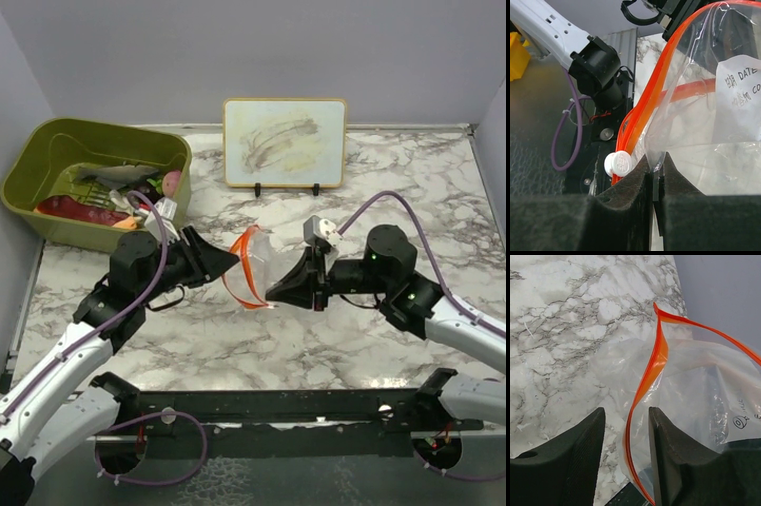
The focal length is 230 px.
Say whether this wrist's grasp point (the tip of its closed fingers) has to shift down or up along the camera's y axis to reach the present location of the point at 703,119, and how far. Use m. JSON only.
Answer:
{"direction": "up", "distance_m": 0.024}

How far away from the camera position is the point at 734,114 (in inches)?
6.45

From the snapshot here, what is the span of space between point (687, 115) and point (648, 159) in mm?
60

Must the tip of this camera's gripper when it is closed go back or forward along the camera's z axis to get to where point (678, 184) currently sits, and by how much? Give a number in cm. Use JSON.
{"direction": "back", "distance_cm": 6.1}

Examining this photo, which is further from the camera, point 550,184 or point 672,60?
point 550,184

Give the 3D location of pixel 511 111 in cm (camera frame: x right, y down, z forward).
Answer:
(-31.4, -3.5, 62.7)

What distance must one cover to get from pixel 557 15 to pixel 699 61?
13.09 inches

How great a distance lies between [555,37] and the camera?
0.405 metres

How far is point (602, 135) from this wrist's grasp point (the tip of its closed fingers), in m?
0.335

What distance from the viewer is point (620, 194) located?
0.079 m

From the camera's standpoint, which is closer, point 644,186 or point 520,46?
point 644,186

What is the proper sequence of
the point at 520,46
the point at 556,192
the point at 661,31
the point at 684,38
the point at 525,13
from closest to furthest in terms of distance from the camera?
the point at 684,38
the point at 525,13
the point at 556,192
the point at 661,31
the point at 520,46

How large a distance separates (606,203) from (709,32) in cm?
14.1

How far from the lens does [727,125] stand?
16.8cm

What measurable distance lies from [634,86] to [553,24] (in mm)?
211

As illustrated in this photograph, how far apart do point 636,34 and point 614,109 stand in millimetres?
291

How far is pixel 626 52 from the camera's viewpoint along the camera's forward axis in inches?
24.81

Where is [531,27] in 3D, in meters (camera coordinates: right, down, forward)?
(-0.172, -0.164, 0.405)

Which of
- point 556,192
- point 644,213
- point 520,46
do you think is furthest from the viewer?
point 520,46

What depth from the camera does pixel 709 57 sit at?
16.1 centimetres

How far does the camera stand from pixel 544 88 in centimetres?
64.3

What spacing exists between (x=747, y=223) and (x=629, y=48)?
65.1 cm

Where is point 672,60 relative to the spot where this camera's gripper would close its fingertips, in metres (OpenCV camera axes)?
(0.013, -0.067, 0.015)

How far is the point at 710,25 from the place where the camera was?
0.157m

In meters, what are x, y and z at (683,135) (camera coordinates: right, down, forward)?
(0.038, 0.008, 0.171)

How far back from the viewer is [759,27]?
147 mm

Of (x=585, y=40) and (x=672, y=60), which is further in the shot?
(x=585, y=40)
